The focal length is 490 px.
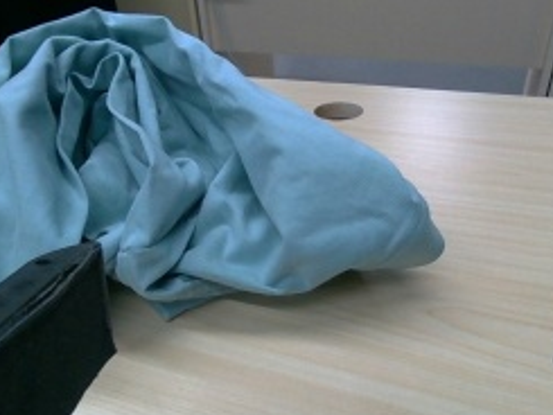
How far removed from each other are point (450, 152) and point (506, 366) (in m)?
0.224

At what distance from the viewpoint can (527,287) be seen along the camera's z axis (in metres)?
0.271

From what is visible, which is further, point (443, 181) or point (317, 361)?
point (443, 181)

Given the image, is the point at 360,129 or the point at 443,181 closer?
the point at 443,181

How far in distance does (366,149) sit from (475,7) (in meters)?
1.462

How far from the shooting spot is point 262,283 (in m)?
0.248

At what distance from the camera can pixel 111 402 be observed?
0.224 m

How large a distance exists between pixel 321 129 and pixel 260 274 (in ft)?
0.264

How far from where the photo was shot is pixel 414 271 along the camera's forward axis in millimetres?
288

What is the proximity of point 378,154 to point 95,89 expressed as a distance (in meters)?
0.183

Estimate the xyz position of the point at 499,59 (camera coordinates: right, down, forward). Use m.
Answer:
(0.697, -0.460, 1.524)

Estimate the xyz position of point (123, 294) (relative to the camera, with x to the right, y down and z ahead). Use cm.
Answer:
(-9.0, 5.1, 28.7)

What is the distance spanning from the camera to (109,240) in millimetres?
239

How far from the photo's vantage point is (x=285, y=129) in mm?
250

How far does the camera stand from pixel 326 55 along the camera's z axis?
5.720 feet

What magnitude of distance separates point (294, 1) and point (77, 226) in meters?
1.622

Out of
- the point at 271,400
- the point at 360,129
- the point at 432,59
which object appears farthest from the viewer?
the point at 432,59

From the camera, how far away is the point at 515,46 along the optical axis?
4.880 feet

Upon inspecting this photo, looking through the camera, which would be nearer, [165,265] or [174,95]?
[165,265]

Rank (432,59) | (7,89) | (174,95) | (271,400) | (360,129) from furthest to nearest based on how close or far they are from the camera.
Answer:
(432,59) → (360,129) → (174,95) → (7,89) → (271,400)

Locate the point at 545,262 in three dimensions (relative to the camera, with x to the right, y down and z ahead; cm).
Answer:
(16.1, 3.3, 28.8)

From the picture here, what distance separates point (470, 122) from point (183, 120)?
10.87 inches

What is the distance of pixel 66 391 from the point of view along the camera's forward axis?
0.078 m
